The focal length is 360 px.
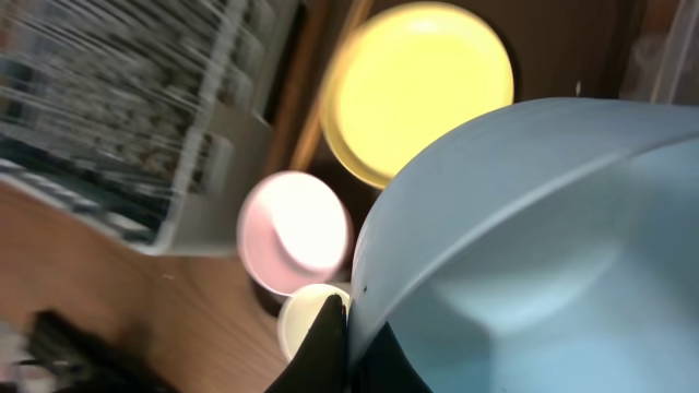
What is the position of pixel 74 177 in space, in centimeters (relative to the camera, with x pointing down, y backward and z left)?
(-2.6, -52.4, 40.6)

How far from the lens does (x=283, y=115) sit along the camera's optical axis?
0.420 m

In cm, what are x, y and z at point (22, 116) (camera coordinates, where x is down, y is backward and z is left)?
(-13.3, -59.3, 54.7)

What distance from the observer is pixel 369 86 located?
379mm

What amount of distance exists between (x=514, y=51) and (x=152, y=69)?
469 mm

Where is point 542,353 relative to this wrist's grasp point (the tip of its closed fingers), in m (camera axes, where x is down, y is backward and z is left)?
(0.027, -0.042, -0.076)

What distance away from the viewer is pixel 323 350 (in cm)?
6.4

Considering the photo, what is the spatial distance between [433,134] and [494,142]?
271 millimetres

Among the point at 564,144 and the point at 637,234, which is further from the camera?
the point at 637,234

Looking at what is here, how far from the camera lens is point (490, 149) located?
0.084m

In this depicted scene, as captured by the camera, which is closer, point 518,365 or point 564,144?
point 564,144

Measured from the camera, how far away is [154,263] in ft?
1.569

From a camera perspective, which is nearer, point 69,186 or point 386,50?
point 386,50

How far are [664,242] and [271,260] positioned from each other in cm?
32.3

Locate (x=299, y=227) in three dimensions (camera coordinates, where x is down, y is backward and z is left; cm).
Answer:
(3.6, -39.1, 5.1)

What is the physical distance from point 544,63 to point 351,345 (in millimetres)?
339

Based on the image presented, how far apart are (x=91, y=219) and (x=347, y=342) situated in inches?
16.74

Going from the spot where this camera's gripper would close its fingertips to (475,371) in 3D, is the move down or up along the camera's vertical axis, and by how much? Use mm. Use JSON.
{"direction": "down", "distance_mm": 34}

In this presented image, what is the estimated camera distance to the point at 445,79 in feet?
1.149

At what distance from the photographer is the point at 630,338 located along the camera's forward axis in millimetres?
127

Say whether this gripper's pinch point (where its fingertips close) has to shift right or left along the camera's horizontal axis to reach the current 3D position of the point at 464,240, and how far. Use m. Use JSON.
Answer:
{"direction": "right", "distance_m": 0.022}

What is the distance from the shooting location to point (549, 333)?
13.8 cm

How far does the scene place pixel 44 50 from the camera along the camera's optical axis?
597 millimetres

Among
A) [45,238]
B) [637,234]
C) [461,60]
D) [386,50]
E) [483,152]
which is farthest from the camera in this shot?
[45,238]

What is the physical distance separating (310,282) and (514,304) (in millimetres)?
251

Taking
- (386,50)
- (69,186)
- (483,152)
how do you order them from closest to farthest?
(483,152)
(386,50)
(69,186)

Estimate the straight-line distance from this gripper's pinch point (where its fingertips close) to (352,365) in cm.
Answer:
2.8
